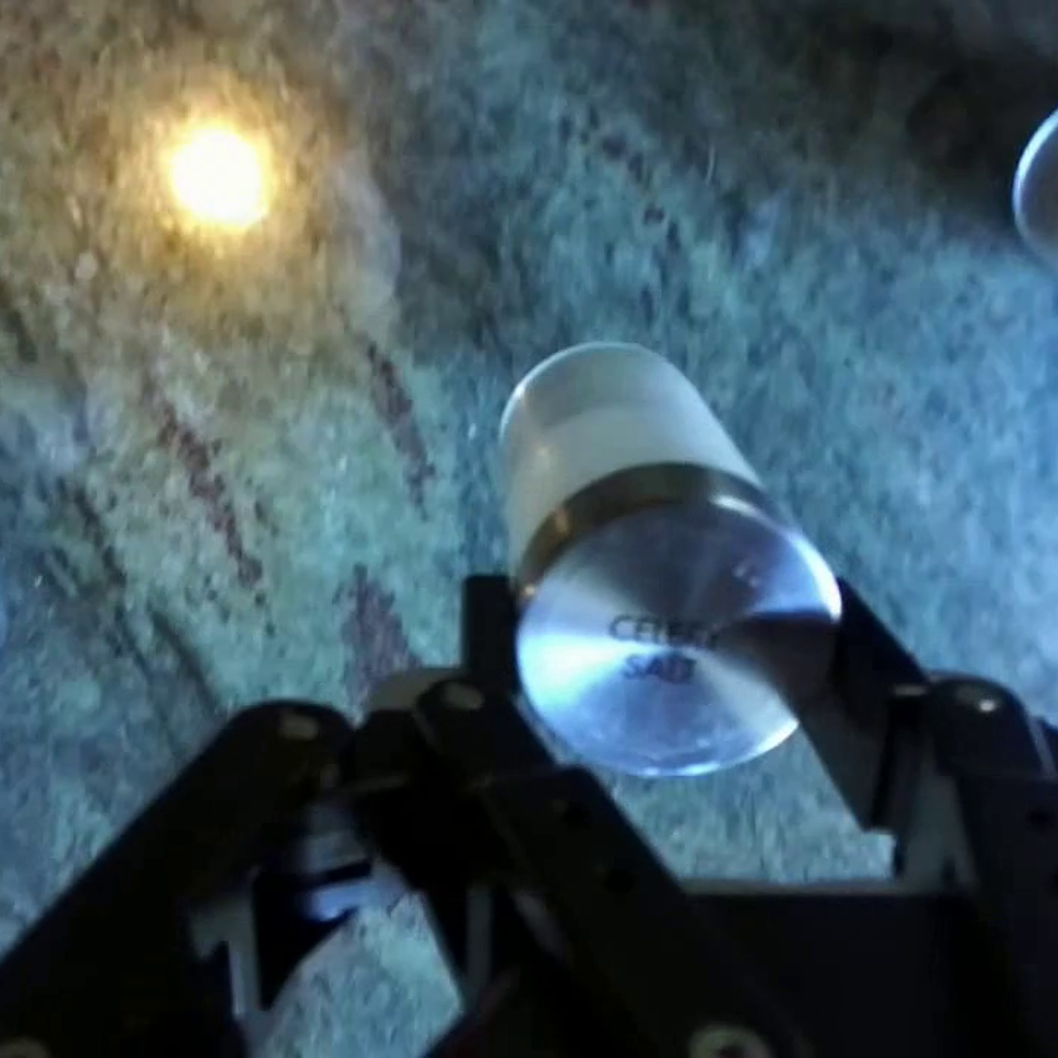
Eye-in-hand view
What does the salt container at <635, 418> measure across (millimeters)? 41 mm or so.
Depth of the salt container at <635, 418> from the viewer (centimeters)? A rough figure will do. That's 17 cm.
